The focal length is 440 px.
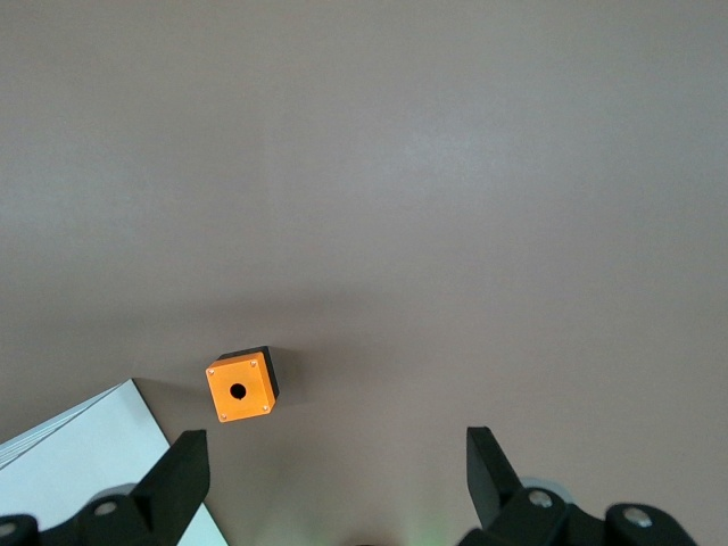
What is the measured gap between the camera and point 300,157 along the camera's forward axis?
60.4 cm

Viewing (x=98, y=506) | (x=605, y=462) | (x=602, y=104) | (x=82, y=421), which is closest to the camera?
(x=98, y=506)

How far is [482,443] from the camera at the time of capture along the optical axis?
0.441 feet

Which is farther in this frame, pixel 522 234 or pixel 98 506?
pixel 522 234

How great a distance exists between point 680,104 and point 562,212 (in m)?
0.209

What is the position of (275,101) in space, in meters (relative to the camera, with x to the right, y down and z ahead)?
(-0.123, -0.234, 0.594)

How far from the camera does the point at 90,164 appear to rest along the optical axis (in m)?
0.608

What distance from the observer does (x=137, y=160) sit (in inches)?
23.90

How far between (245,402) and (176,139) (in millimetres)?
370

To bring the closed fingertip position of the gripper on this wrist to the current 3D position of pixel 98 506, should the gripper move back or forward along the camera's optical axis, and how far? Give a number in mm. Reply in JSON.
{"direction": "back", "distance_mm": 61}

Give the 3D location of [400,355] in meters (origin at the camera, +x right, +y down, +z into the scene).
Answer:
(0.050, 0.117, 0.641)

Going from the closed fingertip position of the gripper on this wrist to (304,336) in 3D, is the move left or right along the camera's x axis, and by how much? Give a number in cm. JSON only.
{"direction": "left", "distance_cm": 8.0}

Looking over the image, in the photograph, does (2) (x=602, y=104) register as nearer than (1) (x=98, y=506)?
No

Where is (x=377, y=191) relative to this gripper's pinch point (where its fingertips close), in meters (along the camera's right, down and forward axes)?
(0.025, -0.175, 0.445)

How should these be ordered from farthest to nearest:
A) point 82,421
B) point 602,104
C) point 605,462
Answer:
point 605,462
point 602,104
point 82,421

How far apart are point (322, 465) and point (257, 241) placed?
0.352 metres

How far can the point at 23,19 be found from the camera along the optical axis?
1.914ft

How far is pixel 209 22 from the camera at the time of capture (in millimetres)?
580

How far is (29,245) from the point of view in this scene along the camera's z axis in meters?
0.624

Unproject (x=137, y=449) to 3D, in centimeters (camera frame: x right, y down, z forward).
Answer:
(-30.7, 23.5, 58.4)

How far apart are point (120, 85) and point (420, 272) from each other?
0.484m

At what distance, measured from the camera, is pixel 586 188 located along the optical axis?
604 millimetres

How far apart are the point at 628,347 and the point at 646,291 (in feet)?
0.278

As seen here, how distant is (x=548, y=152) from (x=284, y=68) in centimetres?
37.5

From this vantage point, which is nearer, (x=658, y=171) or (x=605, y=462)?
(x=658, y=171)

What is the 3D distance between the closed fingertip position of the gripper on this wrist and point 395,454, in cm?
54.5

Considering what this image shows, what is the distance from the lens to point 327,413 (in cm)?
65.6
